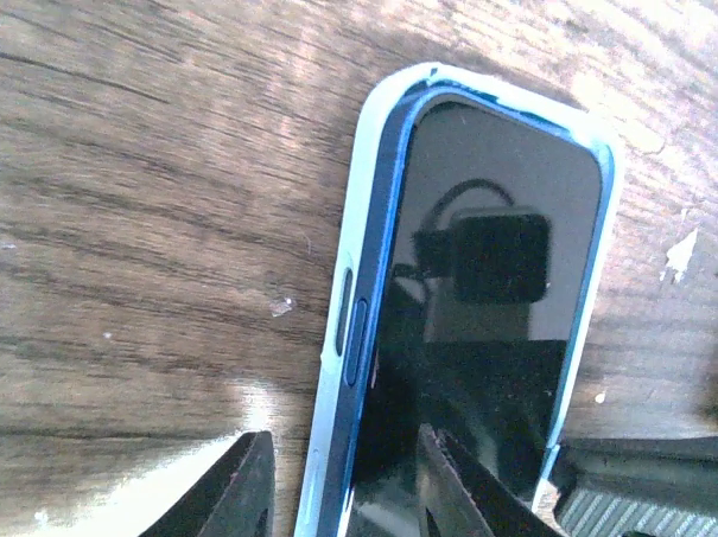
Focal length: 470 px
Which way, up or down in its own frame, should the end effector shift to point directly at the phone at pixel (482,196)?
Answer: up
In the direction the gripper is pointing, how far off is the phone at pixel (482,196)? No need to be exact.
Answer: roughly 3 cm
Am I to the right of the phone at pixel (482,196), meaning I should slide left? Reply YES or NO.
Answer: NO
